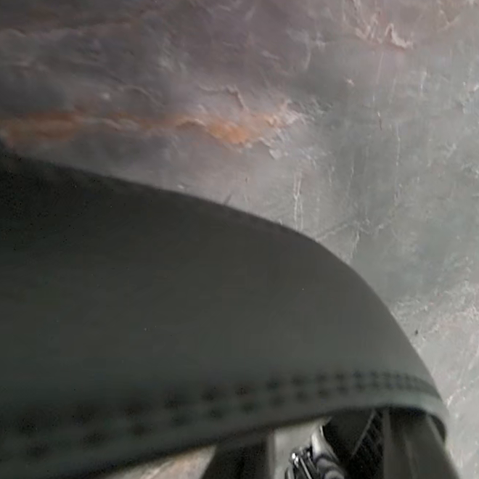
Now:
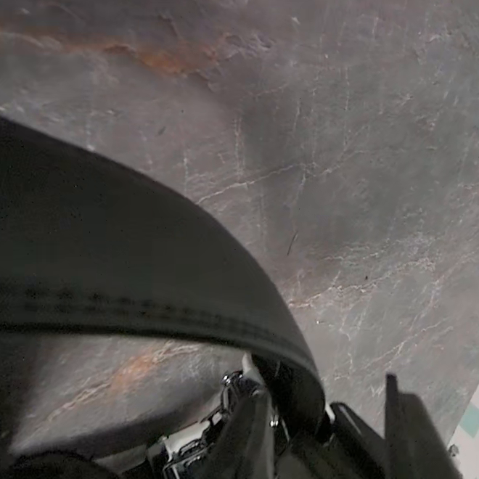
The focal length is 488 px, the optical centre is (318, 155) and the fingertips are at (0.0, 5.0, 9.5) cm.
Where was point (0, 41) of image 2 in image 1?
[83, 127]
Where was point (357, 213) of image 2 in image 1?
[407, 266]
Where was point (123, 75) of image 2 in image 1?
[193, 150]
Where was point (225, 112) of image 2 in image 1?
[285, 177]
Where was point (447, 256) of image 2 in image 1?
out of view
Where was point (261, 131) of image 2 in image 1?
[318, 193]
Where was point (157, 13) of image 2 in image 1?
[225, 87]
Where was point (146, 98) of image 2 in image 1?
[213, 170]
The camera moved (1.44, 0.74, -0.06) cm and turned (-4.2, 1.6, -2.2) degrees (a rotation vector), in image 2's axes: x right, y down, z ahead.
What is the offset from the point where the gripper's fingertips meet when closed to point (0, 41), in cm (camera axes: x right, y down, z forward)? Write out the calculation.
In image 1: (83, 127)
Lens distortion: small
With the camera's turn undone = (83, 127) rotated by (4.2, -1.6, 2.2) degrees = (66, 81)
Disparity in x = 66 − 0 = 66 px
Pixels from centre = 66 − 318 = -252 px
Depth = (focal length × move right − pixels from centre × move ahead) ÷ disparity = (488 × 1.44 − (-252) × (-0.06)) ÷ 66 = (702.72 − 15.12) ÷ 66 = 687.6 ÷ 66 = 10.4 cm
Right of the camera = (x − centre x) × depth ÷ focal length = (0 − 318) × 10.4 ÷ 488 = -6.8 cm
Down from the camera = (y − centre y) × depth ÷ focal length = (41 − 155) × 10.4 ÷ 488 = -2.4 cm
From the fingertips = (right, down, depth) − fingertips = (-6.8, -2.4, 10.4) − (0.0, 5.0, 9.5) = (-6.8, -7.4, 0.9) cm
Between the fingers? no
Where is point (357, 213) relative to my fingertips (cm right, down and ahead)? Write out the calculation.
In image 1: (407, 266)
Lens distortion: small
With the camera's turn undone = (407, 266) rotated by (4.2, -1.6, 2.2) degrees = (388, 232)
Disparity in x = 388 − 357 = 31 px
Pixels from centre = 388 − 318 = 70 px
Depth = (focal length × move right − pixels from centre × move ahead) ÷ disparity = (488 × 1.44 − 70 × (-0.06)) ÷ 31 = (702.72 − (-4.2)) ÷ 31 = 706.92 ÷ 31 = 22.8 cm
Right of the camera ≈ 1.8 cm
Down from the camera ≈ 2.5 cm
From the fingertips = (right, down, depth) − fingertips = (1.8, 2.5, 22.8) − (0.0, 5.0, 9.5) = (1.8, -2.5, 13.3) cm
Between the fingers? no
